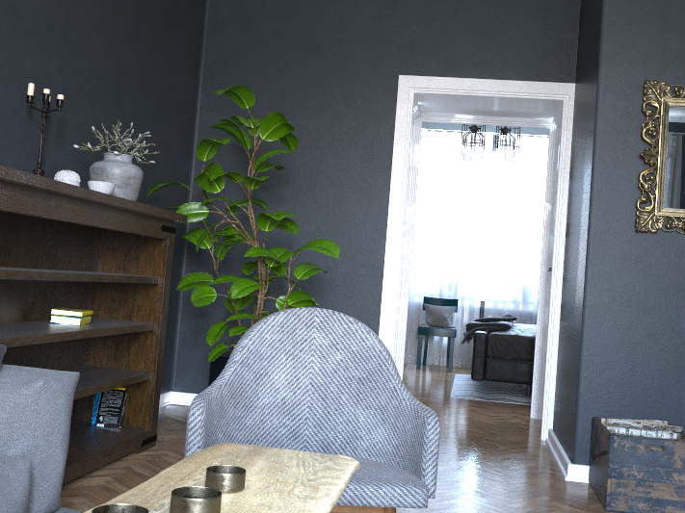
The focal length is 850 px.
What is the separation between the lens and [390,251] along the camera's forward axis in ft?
18.2

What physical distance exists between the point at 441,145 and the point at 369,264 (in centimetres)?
482

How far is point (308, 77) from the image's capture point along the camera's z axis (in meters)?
5.70

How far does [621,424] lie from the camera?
12.8ft

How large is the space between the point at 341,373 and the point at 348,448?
0.21 meters

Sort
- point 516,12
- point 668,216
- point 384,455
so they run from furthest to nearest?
point 516,12 > point 668,216 > point 384,455

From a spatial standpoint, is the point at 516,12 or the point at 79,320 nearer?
the point at 79,320

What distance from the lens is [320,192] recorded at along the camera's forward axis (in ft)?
18.6

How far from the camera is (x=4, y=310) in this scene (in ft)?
11.7

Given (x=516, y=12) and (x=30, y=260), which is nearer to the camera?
(x=30, y=260)

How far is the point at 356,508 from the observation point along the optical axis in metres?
2.27

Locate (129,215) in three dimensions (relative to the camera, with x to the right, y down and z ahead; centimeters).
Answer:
(-94, -18, 379)

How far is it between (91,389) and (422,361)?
6749 millimetres

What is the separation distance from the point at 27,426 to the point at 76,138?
2.25 m

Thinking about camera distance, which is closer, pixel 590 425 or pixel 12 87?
pixel 12 87

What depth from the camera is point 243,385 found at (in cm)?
236

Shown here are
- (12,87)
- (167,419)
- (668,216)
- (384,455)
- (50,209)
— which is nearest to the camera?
(384,455)

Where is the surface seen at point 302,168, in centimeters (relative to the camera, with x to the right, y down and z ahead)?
(-27, -58, 569)

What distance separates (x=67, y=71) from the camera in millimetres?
4014

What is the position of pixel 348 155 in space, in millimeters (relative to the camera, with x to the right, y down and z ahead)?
(39, -670, 5640)

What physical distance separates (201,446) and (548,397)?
3625 mm

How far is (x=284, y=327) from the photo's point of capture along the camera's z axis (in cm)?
247

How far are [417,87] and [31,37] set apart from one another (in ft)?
8.61
